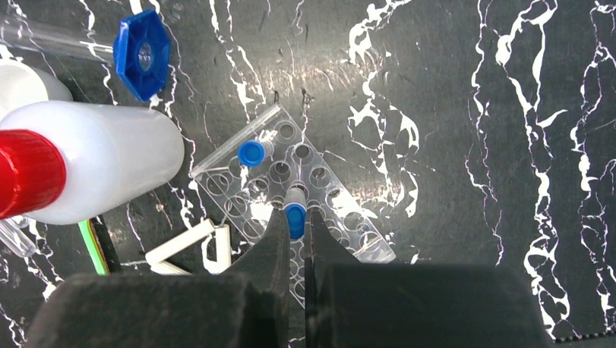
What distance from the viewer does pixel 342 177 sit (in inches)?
9.95

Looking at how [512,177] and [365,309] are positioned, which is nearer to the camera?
[365,309]

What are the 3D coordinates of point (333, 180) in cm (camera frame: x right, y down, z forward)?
(1.9, 0.5, 25.2)

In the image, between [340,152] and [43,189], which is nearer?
[43,189]

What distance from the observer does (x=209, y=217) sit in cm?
25.5

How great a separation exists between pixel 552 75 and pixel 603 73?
0.125 ft

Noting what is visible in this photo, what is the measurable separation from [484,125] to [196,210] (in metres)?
0.230

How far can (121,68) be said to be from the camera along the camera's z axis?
188 millimetres

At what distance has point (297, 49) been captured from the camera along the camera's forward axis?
237mm

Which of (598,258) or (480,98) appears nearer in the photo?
(480,98)

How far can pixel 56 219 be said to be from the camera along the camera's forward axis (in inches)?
5.77

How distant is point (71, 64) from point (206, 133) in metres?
0.108

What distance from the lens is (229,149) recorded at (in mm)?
246

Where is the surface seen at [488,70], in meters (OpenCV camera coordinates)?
(0.134, -0.076, 0.243)

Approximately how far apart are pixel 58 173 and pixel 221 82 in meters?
0.133

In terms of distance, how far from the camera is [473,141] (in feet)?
0.824

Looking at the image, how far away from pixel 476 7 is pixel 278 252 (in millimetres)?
239

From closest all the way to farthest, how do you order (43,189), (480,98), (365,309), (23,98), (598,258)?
(365,309) < (43,189) < (23,98) < (480,98) < (598,258)

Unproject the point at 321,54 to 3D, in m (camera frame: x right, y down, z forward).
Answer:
(0.010, -0.086, 0.238)

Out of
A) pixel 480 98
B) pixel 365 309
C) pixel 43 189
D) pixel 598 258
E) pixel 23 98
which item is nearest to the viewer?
pixel 365 309

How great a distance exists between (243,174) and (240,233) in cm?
4.7

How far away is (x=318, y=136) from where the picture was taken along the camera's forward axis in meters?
0.247

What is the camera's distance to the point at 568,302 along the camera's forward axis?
27.6cm
